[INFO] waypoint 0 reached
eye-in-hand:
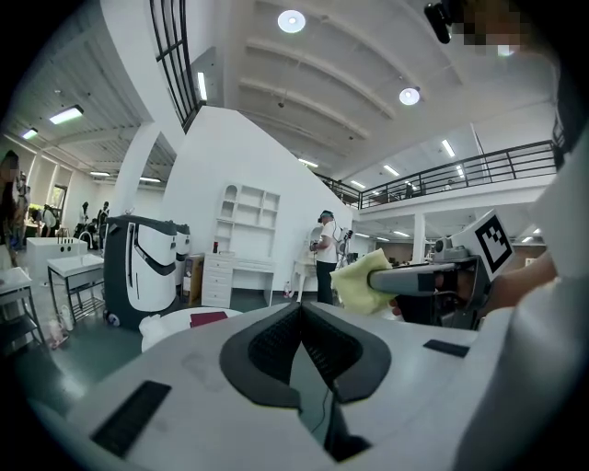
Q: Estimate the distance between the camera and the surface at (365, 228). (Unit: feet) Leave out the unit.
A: 19.0
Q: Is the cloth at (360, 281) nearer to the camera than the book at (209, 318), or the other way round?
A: cloth
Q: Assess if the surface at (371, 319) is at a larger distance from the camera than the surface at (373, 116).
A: no
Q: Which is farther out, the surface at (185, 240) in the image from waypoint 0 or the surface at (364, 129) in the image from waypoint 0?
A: surface at (364, 129) in the image from waypoint 0
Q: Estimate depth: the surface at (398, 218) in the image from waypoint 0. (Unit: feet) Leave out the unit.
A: 13.5
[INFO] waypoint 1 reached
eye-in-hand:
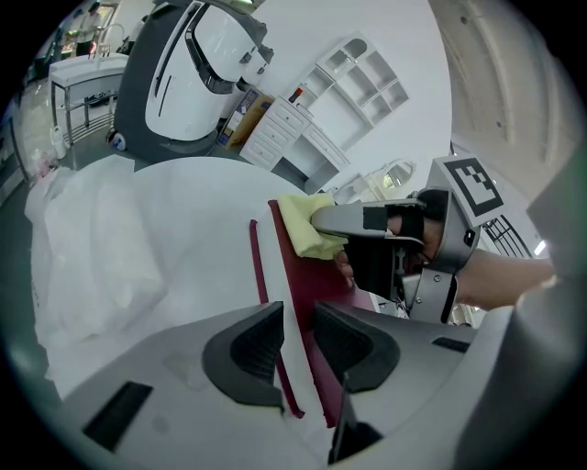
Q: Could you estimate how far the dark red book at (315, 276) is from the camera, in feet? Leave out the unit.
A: 0.4
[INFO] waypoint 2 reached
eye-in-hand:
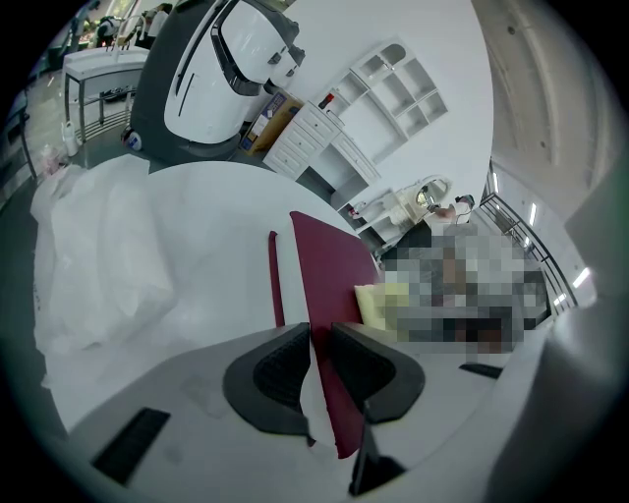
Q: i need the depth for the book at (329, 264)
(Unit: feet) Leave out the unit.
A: 0.5
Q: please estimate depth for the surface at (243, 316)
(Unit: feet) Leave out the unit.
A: 0.4
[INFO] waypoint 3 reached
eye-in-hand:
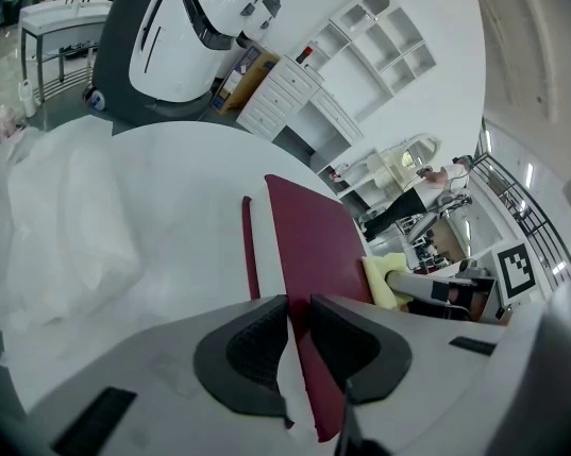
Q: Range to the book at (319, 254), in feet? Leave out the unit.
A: 0.5
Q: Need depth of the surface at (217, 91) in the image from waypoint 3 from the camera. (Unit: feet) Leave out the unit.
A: 3.4
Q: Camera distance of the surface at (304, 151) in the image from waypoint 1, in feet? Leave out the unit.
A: 6.0
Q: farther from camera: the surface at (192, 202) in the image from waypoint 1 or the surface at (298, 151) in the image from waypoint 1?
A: surface at (298, 151) in the image from waypoint 1
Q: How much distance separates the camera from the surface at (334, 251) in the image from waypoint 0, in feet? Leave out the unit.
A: 6.3
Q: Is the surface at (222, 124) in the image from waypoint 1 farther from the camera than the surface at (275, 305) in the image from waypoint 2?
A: yes
